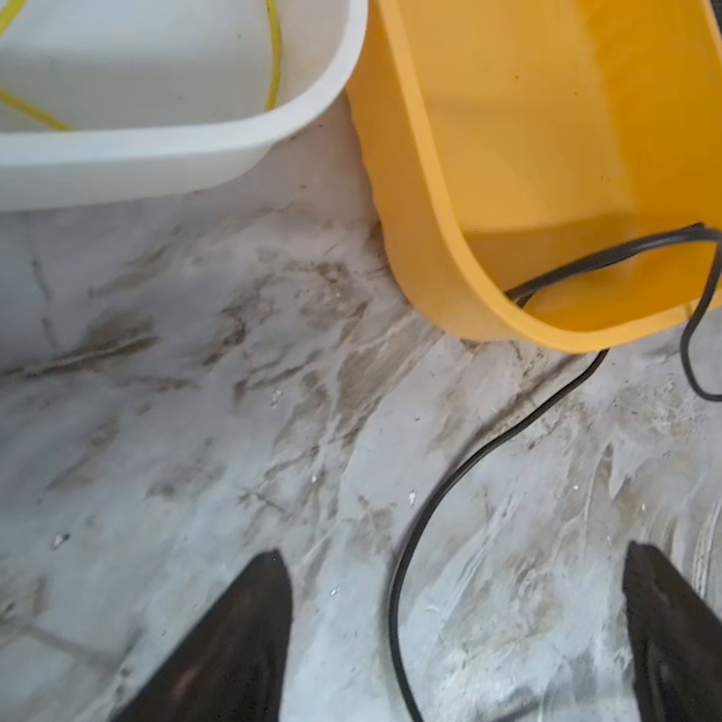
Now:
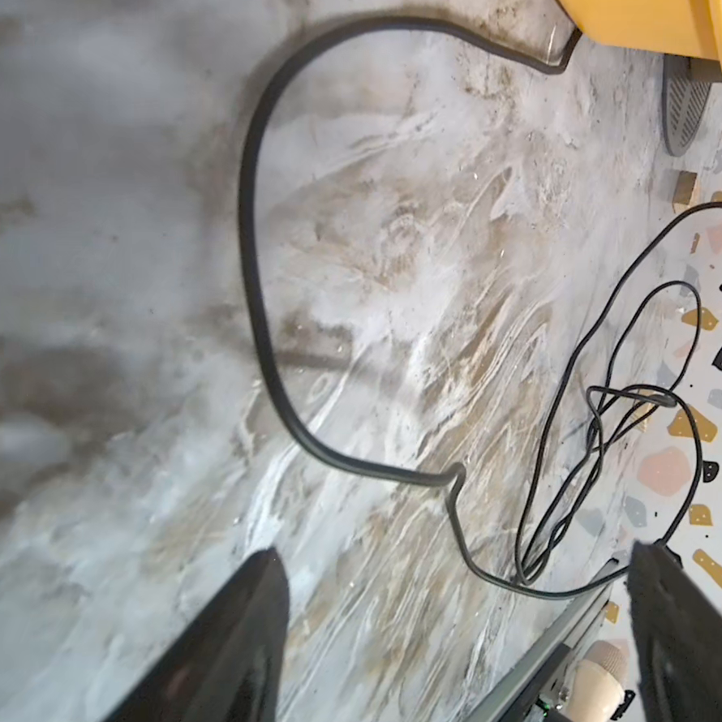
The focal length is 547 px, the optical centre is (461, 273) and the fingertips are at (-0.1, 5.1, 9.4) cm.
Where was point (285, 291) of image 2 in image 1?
[461, 703]
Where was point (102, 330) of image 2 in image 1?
out of view
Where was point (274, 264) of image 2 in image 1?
[444, 693]
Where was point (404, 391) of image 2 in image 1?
[603, 687]
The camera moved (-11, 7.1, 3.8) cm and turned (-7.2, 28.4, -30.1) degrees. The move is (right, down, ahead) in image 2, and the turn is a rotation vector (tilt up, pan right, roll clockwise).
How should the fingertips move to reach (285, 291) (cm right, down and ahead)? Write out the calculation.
Same point in image 1: (461, 703)
Lens distortion: small
Without the rotation = (461, 703) rotated by (7.2, -28.4, 30.1) degrees = (-57, 549)
Disparity in x = -57 − 285 = -342 px
Pixels from centre = -57 − 461 = -518 px
Depth = (focal length × move right − pixels from centre × move ahead) ÷ disparity = (547 × (-11) − (-518) × 3.8) ÷ (-342) = (-6017 − (-1968.4)) ÷ (-342) = -4048.6 ÷ (-342) = 11.8 cm
Right of the camera = (x − centre x) × depth ÷ focal length = (285 − 461) × 11.8 ÷ 547 = -3.8 cm
Down from the camera = (y − centre y) × depth ÷ focal length = (291 − 273) × 11.8 ÷ 547 = 0.4 cm
From the fingertips = (right, down, depth) − fingertips = (-3.8, 0.4, 11.8) − (-0.1, 5.1, 9.4) = (-3.7, -4.7, 2.4) cm
Between the fingers? no
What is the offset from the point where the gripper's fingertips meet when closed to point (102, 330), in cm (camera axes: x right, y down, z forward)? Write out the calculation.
Same point in image 1: out of view, so can't triangulate
Estimated depth ≈ 9.4 cm
Right of the camera = (x − centre x) × depth ÷ focal length = (102 − 461) × 9.4 ÷ 547 = -6.2 cm
Down from the camera = (y − centre y) × depth ÷ focal length = (330 − 273) × 9.4 ÷ 547 = 1.0 cm
From the fingertips = (right, down, depth) − fingertips = (-6.2, 1.0, 9.4) − (-0.1, 5.1, 9.4) = (-6.1, -4.1, 0.0) cm
Between the fingers? no
